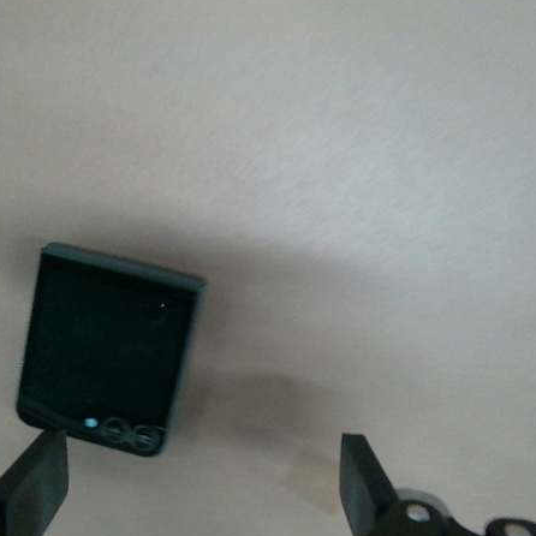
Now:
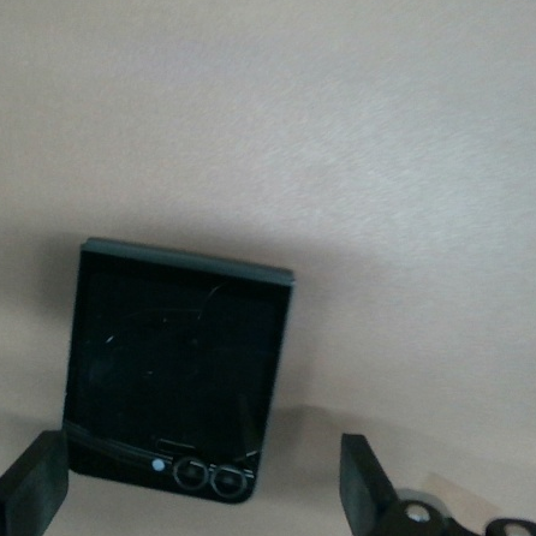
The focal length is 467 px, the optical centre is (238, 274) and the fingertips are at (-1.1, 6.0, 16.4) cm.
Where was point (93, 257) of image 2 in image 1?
[50, 259]
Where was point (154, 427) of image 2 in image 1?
[88, 393]
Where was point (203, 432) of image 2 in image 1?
[126, 399]
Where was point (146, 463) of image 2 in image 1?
[79, 420]
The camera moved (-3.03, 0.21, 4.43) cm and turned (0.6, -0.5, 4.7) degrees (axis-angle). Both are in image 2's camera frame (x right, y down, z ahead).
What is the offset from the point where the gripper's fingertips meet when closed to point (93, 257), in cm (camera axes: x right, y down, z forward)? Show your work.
In image 1: (50, 259)
Lens distortion: small
With the camera's turn undone = (50, 259) rotated by (-0.6, 0.5, -4.7) degrees = (54, 279)
Disparity in x = 54 − 93 = -39 px
Pixels from centre = 54 − 238 = -184 px
Depth = (focal length × move right − pixels from centre × move ahead) / disparity = (467 × (-3.03) − (-184) × 4.43) / (-39) = (-1415.01 − (-815.12)) / (-39) = -599.89 / (-39) = 15.4 cm
Right of the camera = (x − centre x) × depth / focal length = (93 − 238) × 15.4 / 467 = -4.8 cm
Down from the camera = (y − centre y) × depth / focal length = (257 − 274) × 15.4 / 467 = -0.6 cm
Offset = (right, down, depth) − fingertips = (-4.8, -0.6, 15.4) − (-1.1, 6.0, 16.4) = (-3.7, -6.6, -1.0) cm
Between the fingers? no
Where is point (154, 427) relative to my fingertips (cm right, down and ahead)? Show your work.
In image 1: (88, 393)
Lens distortion: small
With the camera's turn undone = (88, 393) rotated by (-0.6, 0.5, -4.7) degrees = (103, 410)
Disparity in x = 103 − 154 = -51 px
Pixels from centre = 103 − 238 = -135 px
Depth = (focal length × move right − pixels from centre × move ahead) / disparity = (467 × (-3.03) − (-135) × 4.43) / (-51) = (-1415.01 − (-598.05)) / (-51) = -816.96 / (-51) = 16.0 cm
Right of the camera = (x − centre x) × depth / focal length = (154 − 238) × 16.0 / 467 = -2.9 cm
Down from the camera = (y − centre y) × depth / focal length = (427 − 274) × 16.0 / 467 = 5.2 cm
Offset = (right, down, depth) − fingertips = (-2.9, 5.2, 16.0) − (-1.1, 6.0, 16.4) = (-1.8, -0.8, -0.4) cm
Between the fingers? yes
